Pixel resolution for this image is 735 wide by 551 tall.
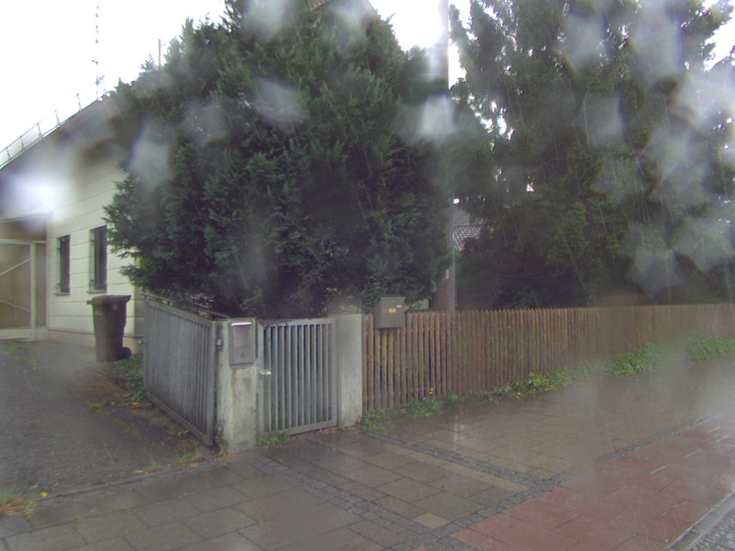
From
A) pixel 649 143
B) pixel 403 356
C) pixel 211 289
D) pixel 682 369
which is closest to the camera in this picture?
pixel 403 356

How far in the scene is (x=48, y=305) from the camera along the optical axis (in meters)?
12.3

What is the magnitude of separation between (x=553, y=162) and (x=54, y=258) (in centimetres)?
1047

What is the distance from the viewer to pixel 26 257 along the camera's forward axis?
39.4ft

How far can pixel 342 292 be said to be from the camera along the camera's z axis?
6.75 m

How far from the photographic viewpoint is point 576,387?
335 inches

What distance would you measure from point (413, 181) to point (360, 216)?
2.75ft

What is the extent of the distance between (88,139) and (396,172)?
737 cm

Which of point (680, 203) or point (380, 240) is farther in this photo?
point (680, 203)

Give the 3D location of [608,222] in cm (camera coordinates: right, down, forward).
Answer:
(425, -90, 1073)

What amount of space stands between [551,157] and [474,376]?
24.1 feet

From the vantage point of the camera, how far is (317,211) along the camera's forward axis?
599 centimetres

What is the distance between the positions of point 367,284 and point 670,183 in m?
8.33

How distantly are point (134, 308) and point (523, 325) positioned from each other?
5.94 meters

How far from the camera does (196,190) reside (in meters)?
6.00

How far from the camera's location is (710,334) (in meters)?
12.9

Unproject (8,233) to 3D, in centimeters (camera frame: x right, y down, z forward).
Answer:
(-740, -84, 1184)

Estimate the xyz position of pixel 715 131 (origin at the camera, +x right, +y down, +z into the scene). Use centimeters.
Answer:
(672, -268, 1191)

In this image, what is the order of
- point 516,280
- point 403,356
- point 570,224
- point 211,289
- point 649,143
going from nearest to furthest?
point 403,356
point 211,289
point 570,224
point 649,143
point 516,280

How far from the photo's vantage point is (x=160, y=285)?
281 inches

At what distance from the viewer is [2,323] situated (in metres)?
11.7

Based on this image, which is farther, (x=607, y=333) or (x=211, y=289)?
(x=607, y=333)

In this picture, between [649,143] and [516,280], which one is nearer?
[649,143]
